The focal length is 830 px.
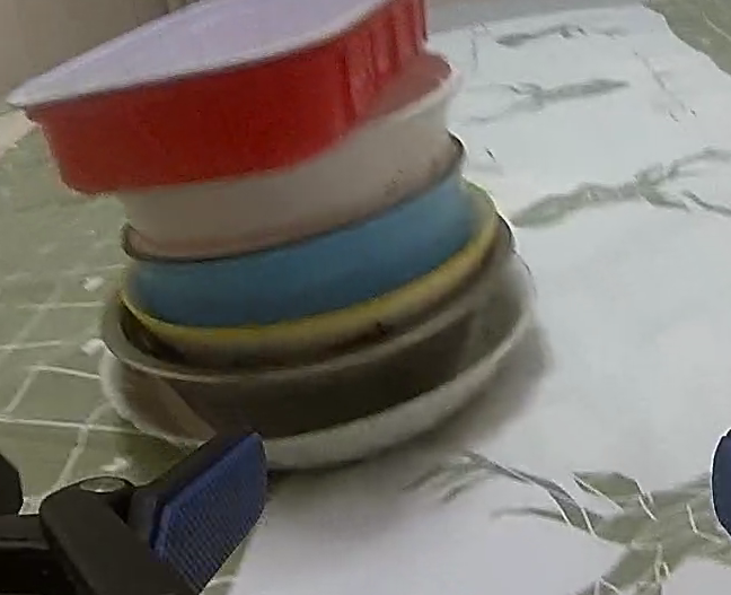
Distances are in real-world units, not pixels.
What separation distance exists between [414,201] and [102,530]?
0.211 meters

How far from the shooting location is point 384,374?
0.919 ft

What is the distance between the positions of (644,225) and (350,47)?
0.256 metres

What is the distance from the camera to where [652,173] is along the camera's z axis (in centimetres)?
50.2

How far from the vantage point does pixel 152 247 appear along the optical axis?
28.9 centimetres

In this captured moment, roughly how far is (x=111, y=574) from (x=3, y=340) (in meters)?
0.433

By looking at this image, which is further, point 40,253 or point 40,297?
point 40,253

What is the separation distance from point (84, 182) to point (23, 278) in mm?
338

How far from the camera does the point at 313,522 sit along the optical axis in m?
0.275

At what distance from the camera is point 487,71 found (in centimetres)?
85.7

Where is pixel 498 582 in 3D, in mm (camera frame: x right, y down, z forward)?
(36, 83, 232)

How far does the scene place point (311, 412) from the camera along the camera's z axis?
0.920ft

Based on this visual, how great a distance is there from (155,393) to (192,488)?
188mm

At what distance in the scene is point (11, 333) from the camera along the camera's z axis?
0.469m

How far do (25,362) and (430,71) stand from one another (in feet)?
0.917

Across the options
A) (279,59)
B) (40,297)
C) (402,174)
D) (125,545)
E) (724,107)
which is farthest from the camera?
(724,107)

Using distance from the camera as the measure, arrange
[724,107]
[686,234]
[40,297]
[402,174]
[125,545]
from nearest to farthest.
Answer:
[125,545]
[402,174]
[686,234]
[40,297]
[724,107]

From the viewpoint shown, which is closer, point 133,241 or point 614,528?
point 614,528

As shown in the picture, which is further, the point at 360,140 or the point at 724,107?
the point at 724,107

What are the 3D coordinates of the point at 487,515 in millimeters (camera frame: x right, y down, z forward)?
(37, 69, 259)

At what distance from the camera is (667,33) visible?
88.0 centimetres

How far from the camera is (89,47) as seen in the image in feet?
6.967

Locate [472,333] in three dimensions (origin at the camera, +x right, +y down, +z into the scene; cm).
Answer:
(3.7, 1.3, 29.4)
